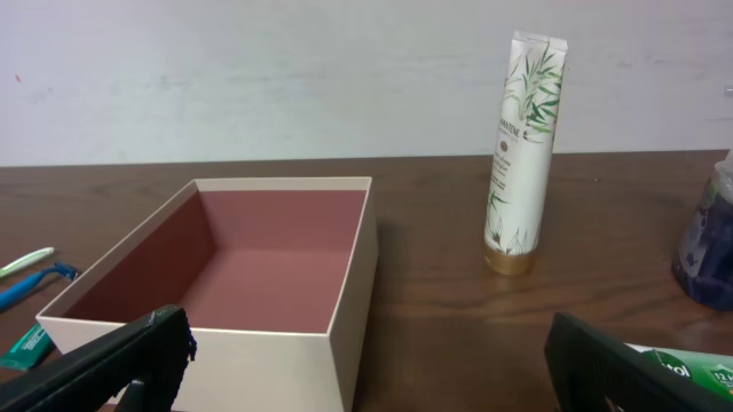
Operator: how far ahead along the gripper direction is the blue razor
(Unit: mm) Reply in plain English.
Robot: The blue razor: 227 millimeters.
Operator: Say whether the arm needs to shift left or right to align with the blue razor. Reply in plain English.
Robot: I'd say left.
